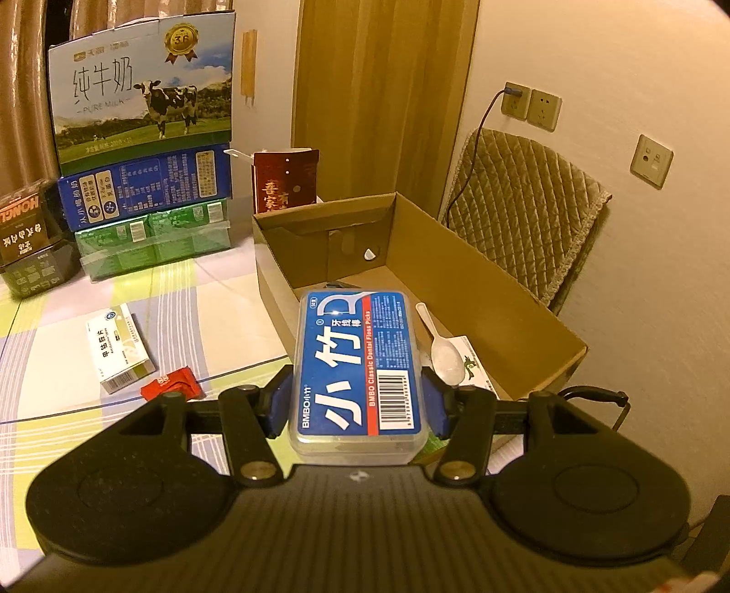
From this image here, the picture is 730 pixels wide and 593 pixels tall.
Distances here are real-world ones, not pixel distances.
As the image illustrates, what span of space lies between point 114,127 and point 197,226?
0.697 feet

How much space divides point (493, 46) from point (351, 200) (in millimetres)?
695

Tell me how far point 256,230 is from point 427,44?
2.263 ft

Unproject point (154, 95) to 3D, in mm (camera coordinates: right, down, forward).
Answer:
(-274, -263, 342)

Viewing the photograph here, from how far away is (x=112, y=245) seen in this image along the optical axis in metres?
0.431

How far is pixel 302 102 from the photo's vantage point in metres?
0.645

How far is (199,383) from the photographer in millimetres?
351

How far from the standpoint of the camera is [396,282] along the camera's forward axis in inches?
20.71

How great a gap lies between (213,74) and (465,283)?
43.4cm

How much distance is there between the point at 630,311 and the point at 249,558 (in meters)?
0.844

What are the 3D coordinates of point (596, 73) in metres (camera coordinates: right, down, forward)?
(0.518, -0.475, 0.492)

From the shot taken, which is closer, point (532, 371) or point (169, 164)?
point (532, 371)

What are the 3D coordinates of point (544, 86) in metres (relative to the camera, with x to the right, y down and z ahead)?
(0.444, -0.490, 0.621)

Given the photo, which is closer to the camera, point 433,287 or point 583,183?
point 433,287

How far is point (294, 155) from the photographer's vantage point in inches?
18.71

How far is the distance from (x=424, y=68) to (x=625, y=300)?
2.443ft

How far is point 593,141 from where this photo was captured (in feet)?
1.864

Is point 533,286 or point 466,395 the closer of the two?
point 466,395

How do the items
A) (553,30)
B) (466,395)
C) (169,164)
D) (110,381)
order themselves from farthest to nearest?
(553,30) → (169,164) → (110,381) → (466,395)

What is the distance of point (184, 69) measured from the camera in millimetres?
340

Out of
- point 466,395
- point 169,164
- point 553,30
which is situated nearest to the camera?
point 466,395

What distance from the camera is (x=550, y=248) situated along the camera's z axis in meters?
0.677

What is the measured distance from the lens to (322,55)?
595 millimetres
